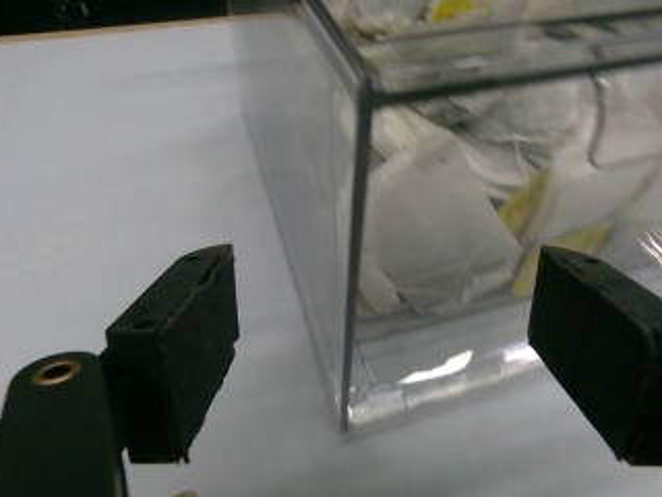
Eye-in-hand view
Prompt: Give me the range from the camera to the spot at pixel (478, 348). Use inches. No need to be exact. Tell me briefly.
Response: The estimated depth of the spot at pixel (478, 348) from the camera is 6 in.

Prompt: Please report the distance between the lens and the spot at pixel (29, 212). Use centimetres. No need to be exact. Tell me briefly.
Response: The spot at pixel (29, 212) appears at a camera distance of 20 cm.

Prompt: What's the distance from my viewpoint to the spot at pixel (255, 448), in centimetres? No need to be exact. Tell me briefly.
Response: The spot at pixel (255, 448) has a depth from the camera of 13 cm.

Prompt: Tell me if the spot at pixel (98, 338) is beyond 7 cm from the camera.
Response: Yes

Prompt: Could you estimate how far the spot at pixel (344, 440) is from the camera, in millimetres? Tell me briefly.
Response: The spot at pixel (344, 440) appears at a camera distance of 136 mm.

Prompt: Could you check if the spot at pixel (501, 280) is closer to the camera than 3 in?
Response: No

